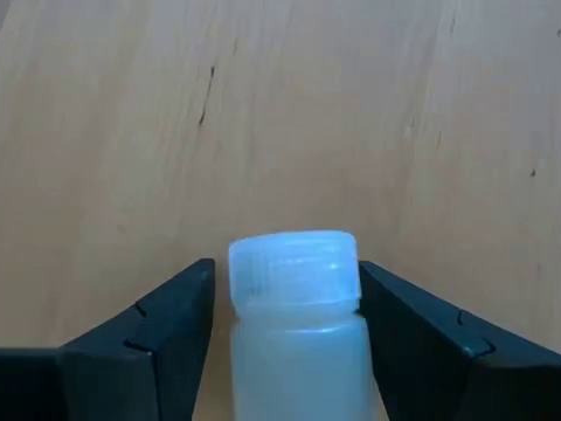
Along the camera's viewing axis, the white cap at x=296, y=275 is 8.5 centimetres out.
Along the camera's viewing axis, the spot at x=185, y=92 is 11.9 centimetres out.
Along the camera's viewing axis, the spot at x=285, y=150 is 11.8 centimetres out.
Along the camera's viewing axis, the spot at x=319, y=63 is 12.2 centimetres out.
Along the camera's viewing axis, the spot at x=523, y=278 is 11.5 centimetres out.
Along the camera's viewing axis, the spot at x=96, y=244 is 11.2 centimetres out.
